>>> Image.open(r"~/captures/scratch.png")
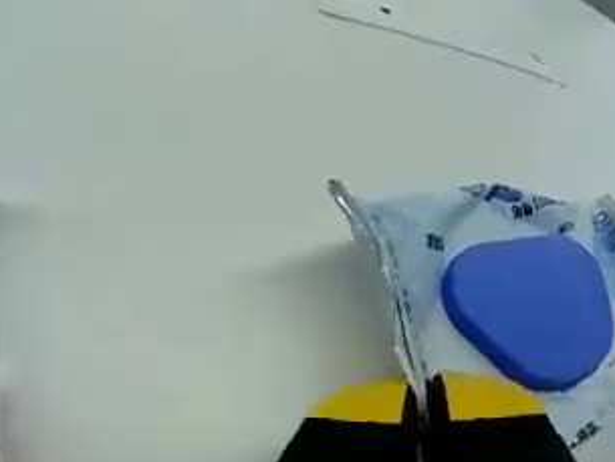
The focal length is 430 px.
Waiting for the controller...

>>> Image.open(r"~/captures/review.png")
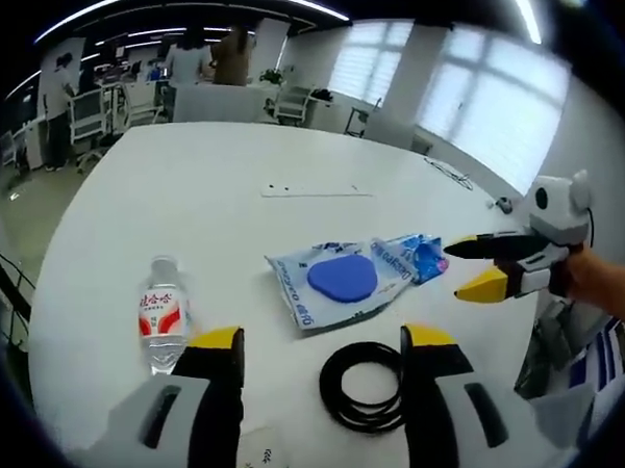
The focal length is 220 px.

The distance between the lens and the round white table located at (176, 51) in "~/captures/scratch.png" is 19.3cm.
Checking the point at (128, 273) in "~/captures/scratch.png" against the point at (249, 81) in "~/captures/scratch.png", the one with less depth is the point at (128, 273) in "~/captures/scratch.png".
